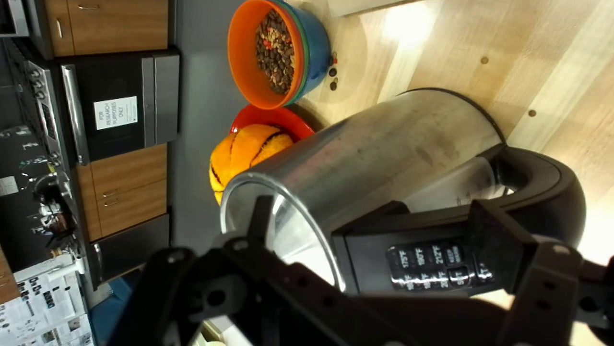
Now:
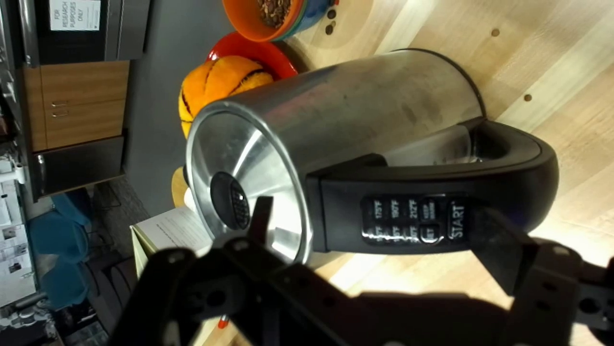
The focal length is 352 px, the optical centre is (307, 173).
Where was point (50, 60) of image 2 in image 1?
[98, 156]
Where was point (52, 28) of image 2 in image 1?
[98, 127]
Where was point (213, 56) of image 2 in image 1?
[234, 129]
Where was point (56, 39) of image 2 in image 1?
[102, 137]
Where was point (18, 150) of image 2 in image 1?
[77, 242]
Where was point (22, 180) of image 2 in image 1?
[82, 271]
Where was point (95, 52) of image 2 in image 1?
[136, 141]
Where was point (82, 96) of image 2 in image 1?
[128, 183]
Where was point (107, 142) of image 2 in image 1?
[154, 222]
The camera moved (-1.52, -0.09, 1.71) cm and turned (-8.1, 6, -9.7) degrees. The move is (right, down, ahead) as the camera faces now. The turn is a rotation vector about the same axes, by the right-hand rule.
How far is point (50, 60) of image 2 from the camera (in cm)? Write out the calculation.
Match in image 1: (98, 156)
Lens distortion: small
Without the rotation = (98, 156) rotated by (8.1, -6, 9.7) degrees = (50, 60)
Disparity in x = 50 − 50 = 0 px, too small to triangulate
Depth by eye ≈ 270.4 cm
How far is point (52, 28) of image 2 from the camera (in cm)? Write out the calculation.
Match in image 1: (98, 127)
Lens distortion: small
Without the rotation = (98, 127) rotated by (8.1, -6, 9.7) degrees = (52, 28)
Disparity in x = 52 − 52 = 0 px, too small to triangulate
Depth by eye ≈ 254.6 cm
